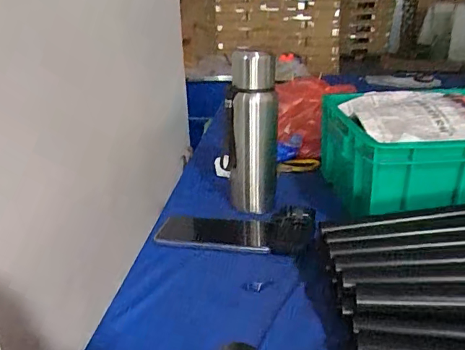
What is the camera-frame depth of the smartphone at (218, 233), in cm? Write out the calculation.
Edges: (157, 230), (266, 237)
Real size across the view: about 15.5 cm
Size in the image = sqrt((266 - 157)^2 + (237 - 230)^2) = 109 px
Focal length: about 450 px
Depth = focal length * real size / size in the image = 450 * 15.5 / 109 = 64.0 cm
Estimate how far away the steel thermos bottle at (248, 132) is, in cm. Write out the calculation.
Edges: (252, 50), (252, 213)
Real size across the view: about 24.6 cm
Size in the image = 213 - 50 = 163 px
Depth = focal length * real size / size in the image = 450 * 24.6 / 163 = 67.9 cm
